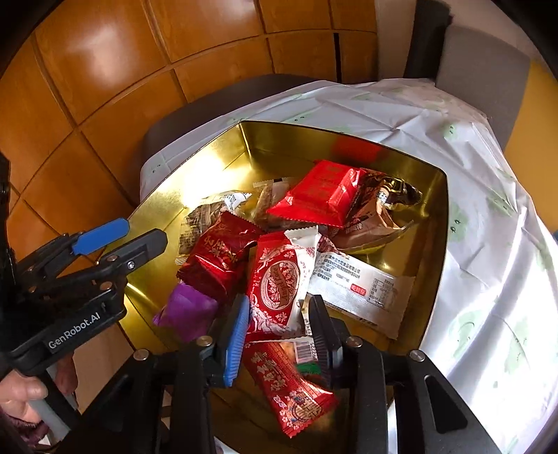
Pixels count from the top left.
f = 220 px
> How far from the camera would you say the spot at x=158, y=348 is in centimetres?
Approx. 14.8 centimetres.
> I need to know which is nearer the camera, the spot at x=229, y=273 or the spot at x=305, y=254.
The spot at x=305, y=254.
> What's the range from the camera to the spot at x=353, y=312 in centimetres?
Approx. 13.5 centimetres.
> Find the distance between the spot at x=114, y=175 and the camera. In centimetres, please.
Approx. 60.5 centimetres.
